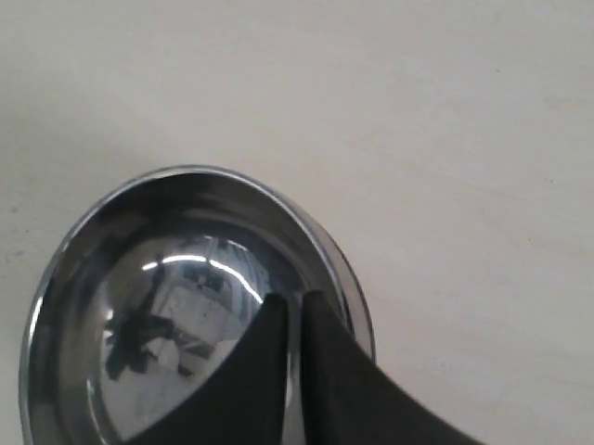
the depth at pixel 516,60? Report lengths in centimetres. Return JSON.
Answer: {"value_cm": 24.7}
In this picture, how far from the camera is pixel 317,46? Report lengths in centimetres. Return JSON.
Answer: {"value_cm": 26.9}
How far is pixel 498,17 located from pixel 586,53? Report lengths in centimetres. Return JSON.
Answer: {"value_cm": 4.8}
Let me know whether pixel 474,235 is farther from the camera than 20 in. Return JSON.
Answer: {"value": false}
